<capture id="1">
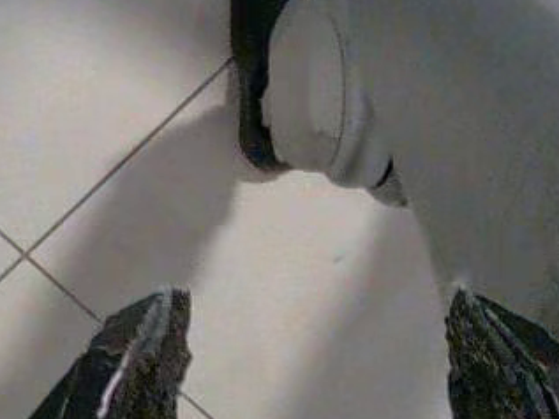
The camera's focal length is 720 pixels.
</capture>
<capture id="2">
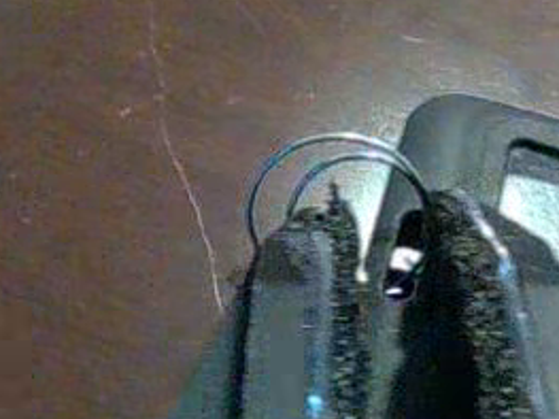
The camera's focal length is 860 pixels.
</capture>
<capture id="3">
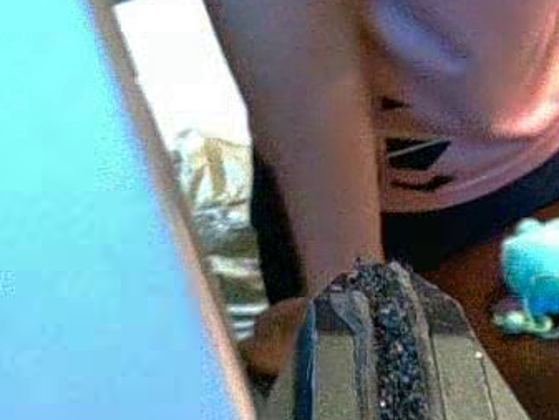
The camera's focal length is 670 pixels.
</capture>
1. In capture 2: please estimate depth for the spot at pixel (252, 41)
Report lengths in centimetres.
15.4
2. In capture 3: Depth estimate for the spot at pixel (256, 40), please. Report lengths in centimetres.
43.8
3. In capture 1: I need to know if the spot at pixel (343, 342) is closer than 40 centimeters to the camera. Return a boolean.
false
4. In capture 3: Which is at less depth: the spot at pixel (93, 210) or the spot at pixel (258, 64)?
spot at pixel (93, 210)
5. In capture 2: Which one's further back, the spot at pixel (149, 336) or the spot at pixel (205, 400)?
spot at pixel (149, 336)
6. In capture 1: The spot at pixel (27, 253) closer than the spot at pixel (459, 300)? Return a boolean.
false
